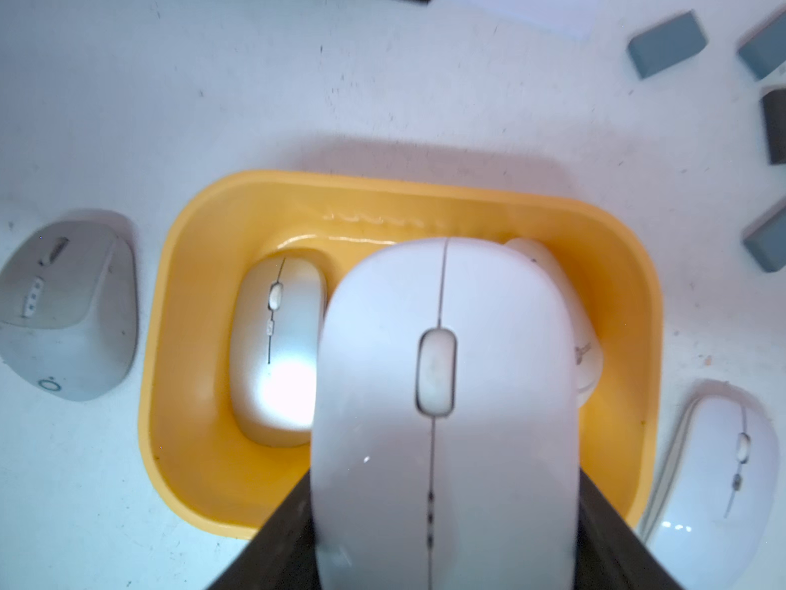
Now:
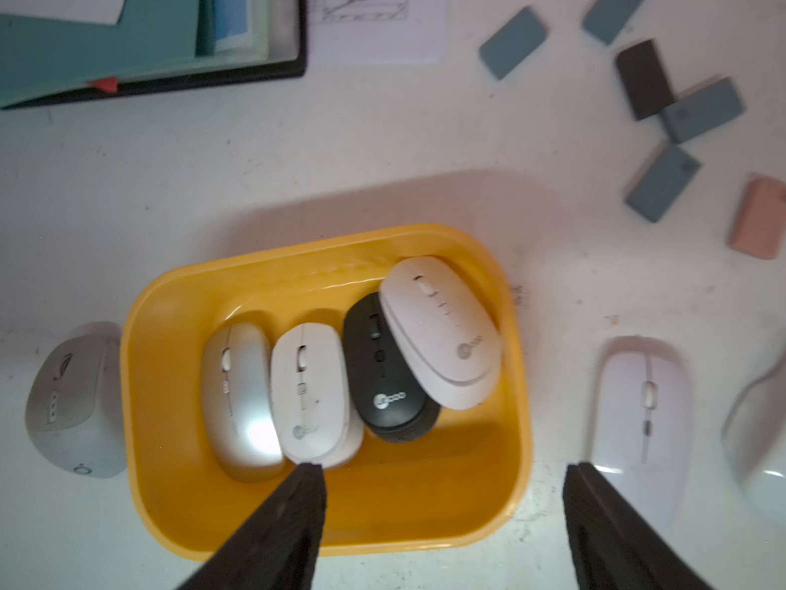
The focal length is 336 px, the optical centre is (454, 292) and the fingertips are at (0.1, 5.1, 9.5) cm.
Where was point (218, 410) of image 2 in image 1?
[252, 353]
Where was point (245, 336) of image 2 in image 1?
[301, 275]
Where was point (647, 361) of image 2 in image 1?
[743, 412]
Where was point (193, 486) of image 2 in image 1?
[203, 437]
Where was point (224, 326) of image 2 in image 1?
[276, 256]
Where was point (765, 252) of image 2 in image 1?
out of view
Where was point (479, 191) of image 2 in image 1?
[596, 187]
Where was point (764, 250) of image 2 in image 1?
out of view
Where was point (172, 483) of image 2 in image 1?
[181, 428]
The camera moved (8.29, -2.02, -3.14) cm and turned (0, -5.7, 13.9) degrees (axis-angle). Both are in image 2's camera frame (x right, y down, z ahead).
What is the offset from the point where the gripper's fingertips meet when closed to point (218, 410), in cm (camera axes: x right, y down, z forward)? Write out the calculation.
Same point in image 1: (252, 353)
Lens distortion: small
With the camera's turn undone = (252, 353) rotated by (0, 5.7, -13.9) degrees = (314, 391)
Shift in x = 314 − 218 = 96 px
Pixels from centre = 314 − 454 = -140 px
Depth = (focal length × move right − pixels from centre × move ahead) / shift = (336 × 8.29 − (-140) × (-3.14)) / 96 = (2785.44 − 439.6) / 96 = 2345.84 / 96 = 24.4 cm
Right of the camera ≈ -17.1 cm
Down from the camera ≈ 8.1 cm
From the fingertips = (right, down, depth) − fingertips = (-17.1, 8.1, 24.4) − (0.1, 5.1, 9.5) = (-17.2, 3.0, 14.9) cm
Between the fingers? no
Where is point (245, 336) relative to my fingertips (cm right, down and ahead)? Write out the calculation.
Same point in image 1: (301, 275)
Lens distortion: small
With the camera's turn undone = (301, 275) rotated by (0, 5.7, -13.9) degrees = (340, 308)
Shift in x = 340 − 245 = 95 px
Pixels from centre = 340 − 454 = -114 px
Depth = (focal length × move right − pixels from centre × move ahead) / shift = (336 × 8.29 − (-114) × (-3.14)) / 95 = (2785.44 − 357.96) / 95 = 2427.48 / 95 = 25.6 cm
Right of the camera ≈ -15.9 cm
Down from the camera ≈ 3.2 cm
From the fingertips = (right, down, depth) − fingertips = (-15.9, 3.2, 25.6) − (0.1, 5.1, 9.5) = (-16.0, -1.9, 16.1) cm
Between the fingers? no
